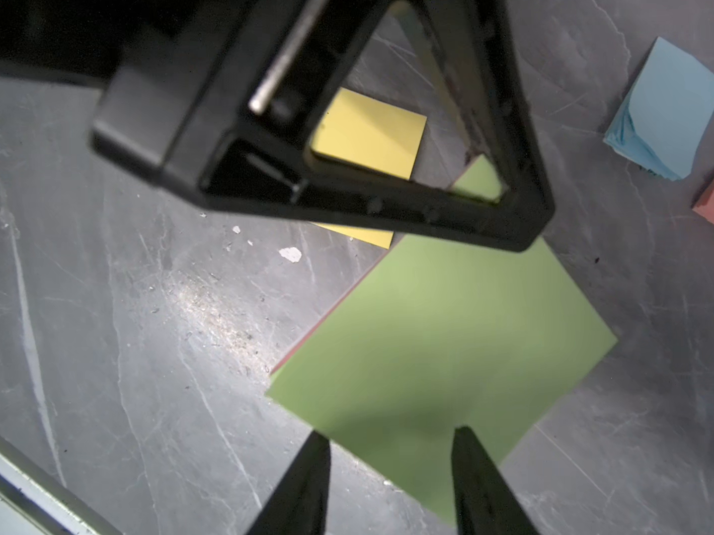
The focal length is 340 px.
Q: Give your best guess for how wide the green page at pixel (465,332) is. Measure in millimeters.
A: Approximately 74 millimeters
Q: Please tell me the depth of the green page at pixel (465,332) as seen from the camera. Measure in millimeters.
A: Approximately 91 millimeters
